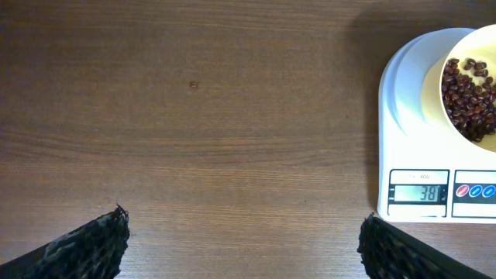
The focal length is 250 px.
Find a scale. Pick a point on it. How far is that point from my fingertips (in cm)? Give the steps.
Where the fingertips would meet: pixel (246, 229), depth ≈ 9.5 cm
Scale: pixel (436, 169), depth ≈ 28.5 cm
Ahead = object depth - fingertip depth = 28.5 - 9.5 = 19.0 cm
Right of the fingertips ≈ 21.6 cm
Down from the fingertips ≈ 0.0 cm
Distance = √(ahead² + right² + down²) = √(19.0² + 21.6² + 0.0²) = 28.8 cm
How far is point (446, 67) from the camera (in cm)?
26.4
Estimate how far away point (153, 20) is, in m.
0.32
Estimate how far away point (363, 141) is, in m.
0.31
